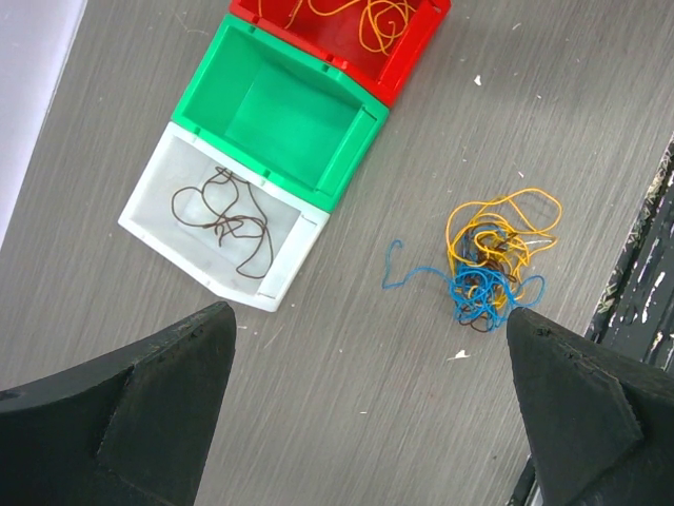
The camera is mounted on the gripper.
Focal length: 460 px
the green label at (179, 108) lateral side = Not found.
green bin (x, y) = (283, 111)
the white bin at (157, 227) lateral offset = Left by 23.3 centimetres.
